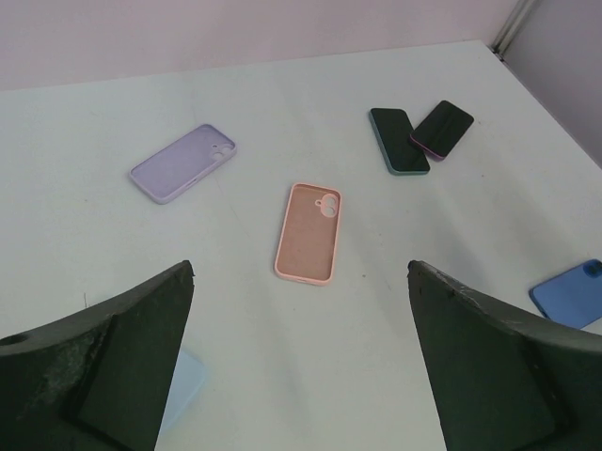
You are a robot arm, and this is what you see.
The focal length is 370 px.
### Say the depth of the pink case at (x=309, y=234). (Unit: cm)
50.3 centimeters

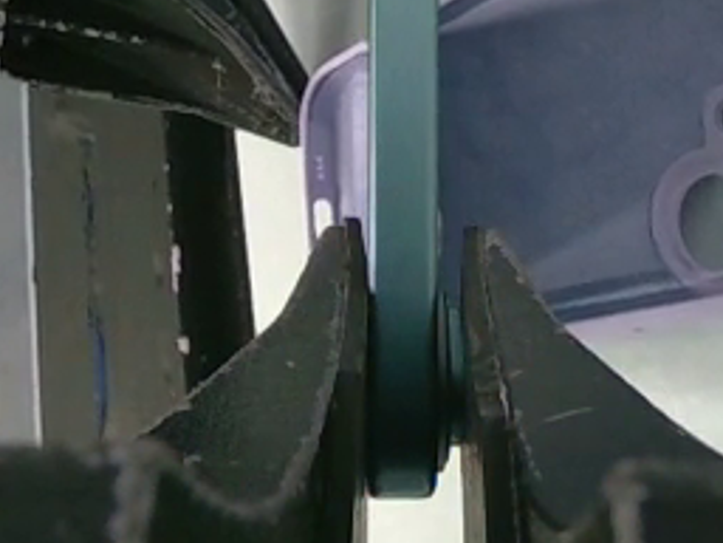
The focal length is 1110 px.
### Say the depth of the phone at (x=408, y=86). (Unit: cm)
12.1 centimeters

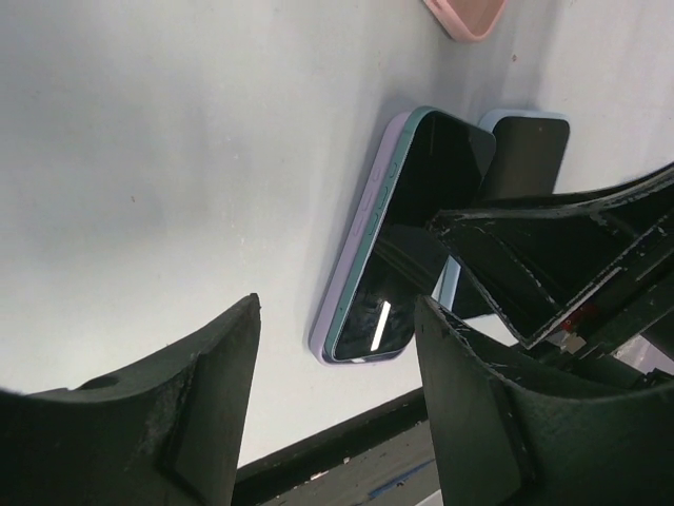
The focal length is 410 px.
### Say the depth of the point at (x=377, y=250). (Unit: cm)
21.8 centimeters

